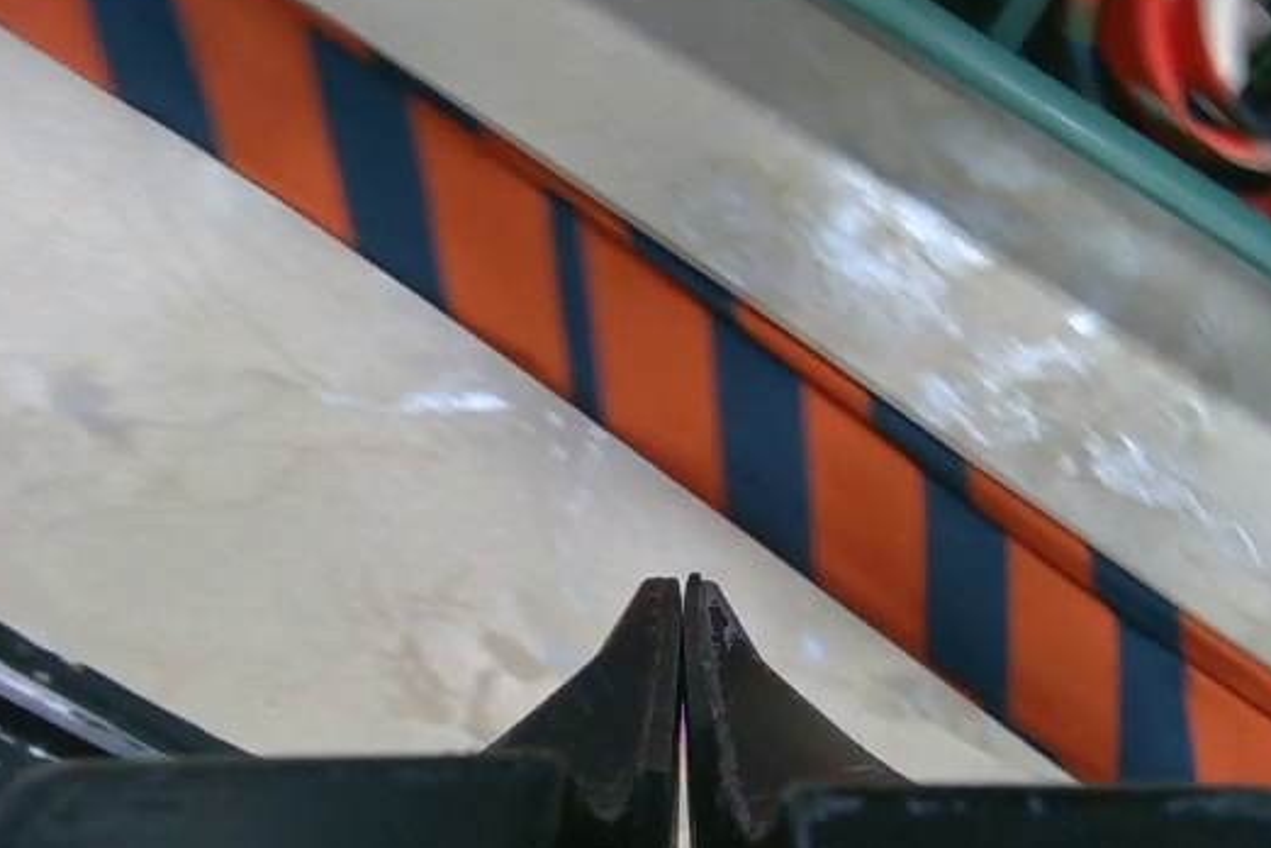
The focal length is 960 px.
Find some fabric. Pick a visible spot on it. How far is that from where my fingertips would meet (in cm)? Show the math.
Where the fingertips would meet: at (682, 601), depth: about 14.9 cm
Fabric: at (1113, 678), depth: about 21.6 cm
Ahead = object depth - fingertip depth = 21.6 - 14.9 = 6.7 cm
Right of the fingertips: about 9.7 cm
Down from the fingertips: about 2.6 cm
Total distance = sqrt(ahead^2 + right^2 + down^2) = sqrt(6.7^2 + 9.7^2 + 2.6^2) = 12.1 cm
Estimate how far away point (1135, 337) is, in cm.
20.0
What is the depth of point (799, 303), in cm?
20.5
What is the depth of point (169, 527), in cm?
23.8
